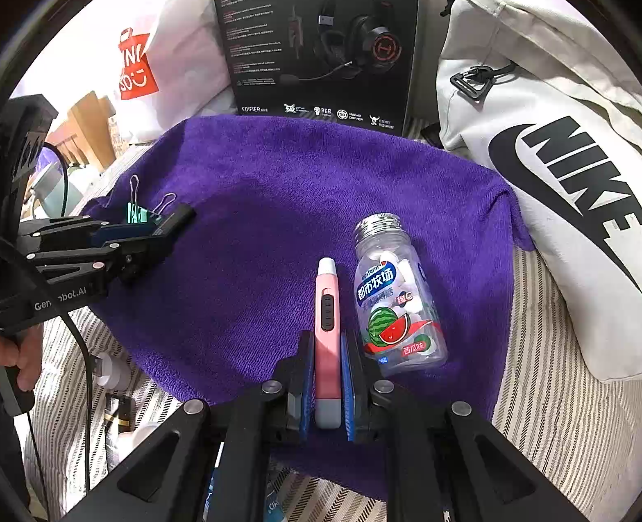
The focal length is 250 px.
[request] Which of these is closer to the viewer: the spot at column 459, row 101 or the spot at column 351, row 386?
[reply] the spot at column 351, row 386
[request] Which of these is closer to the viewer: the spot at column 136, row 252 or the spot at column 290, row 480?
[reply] the spot at column 290, row 480
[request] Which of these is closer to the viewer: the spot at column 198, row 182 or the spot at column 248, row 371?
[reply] the spot at column 248, row 371
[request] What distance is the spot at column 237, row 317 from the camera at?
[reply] around 5.4 inches
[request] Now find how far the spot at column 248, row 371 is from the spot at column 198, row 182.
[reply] around 6.9 inches
